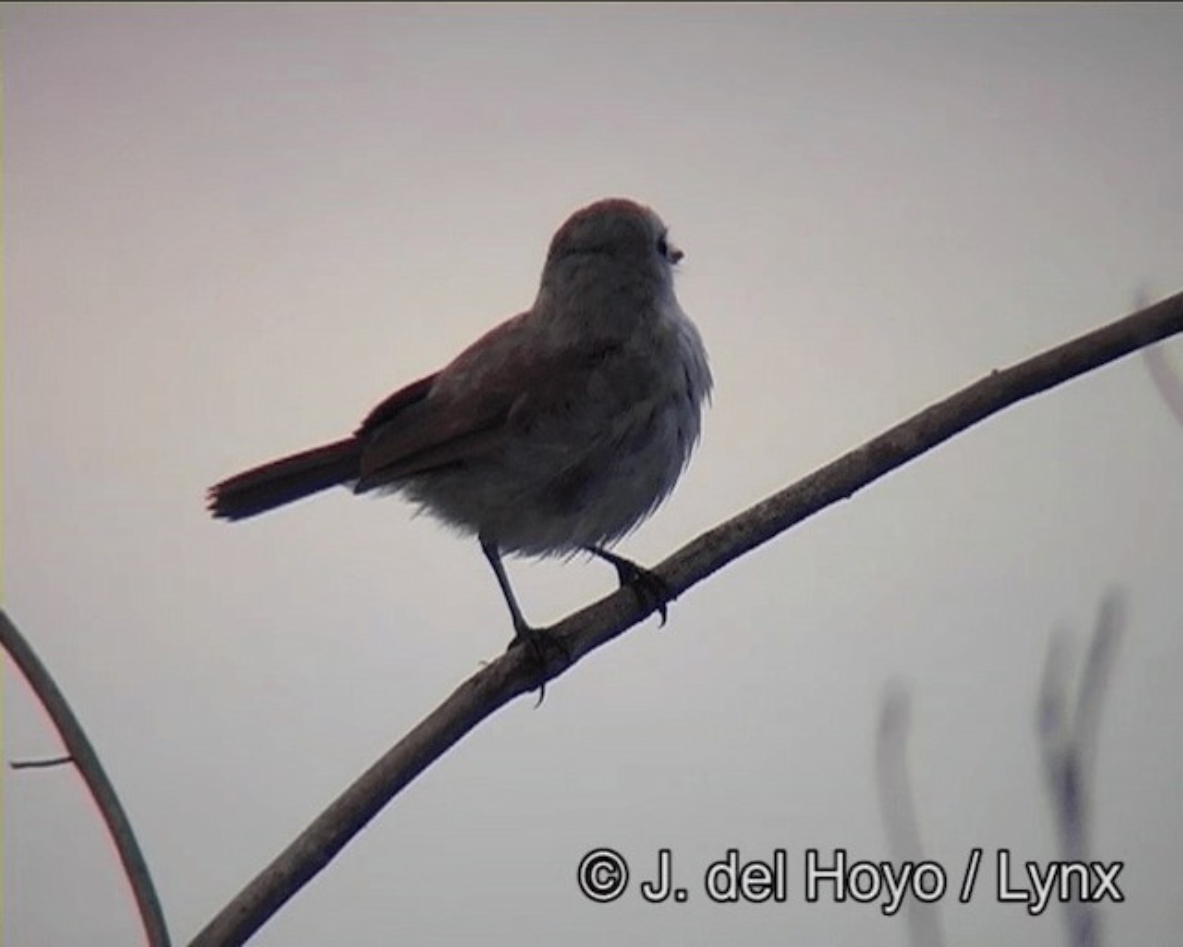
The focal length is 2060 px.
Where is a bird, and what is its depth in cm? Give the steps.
Location: (536, 413)
Edge pixels: (219, 516), (688, 320)
Size in pixels = sqrt((688 - 219)^2 + (516 - 320)^2) = 508 px
Real size: about 11.2 cm
Distance = focal length * real size / size in pixels = 2060 * 11.2 / 508 = 45.4 cm
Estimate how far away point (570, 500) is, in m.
0.45
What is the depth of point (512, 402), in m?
0.45
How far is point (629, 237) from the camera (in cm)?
46.5
